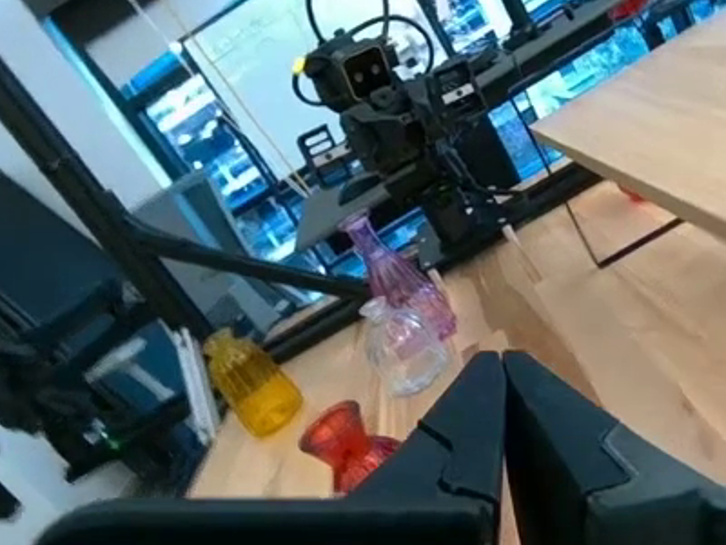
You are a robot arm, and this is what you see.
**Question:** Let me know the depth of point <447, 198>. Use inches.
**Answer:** 28.3

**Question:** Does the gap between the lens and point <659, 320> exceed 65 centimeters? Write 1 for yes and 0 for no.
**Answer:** 0

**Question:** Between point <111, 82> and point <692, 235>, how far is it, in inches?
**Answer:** 149.1

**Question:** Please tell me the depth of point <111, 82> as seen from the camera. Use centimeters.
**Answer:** 366.0

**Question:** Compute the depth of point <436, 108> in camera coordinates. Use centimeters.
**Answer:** 55.2

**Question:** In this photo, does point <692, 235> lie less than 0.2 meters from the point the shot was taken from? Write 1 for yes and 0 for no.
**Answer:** 0

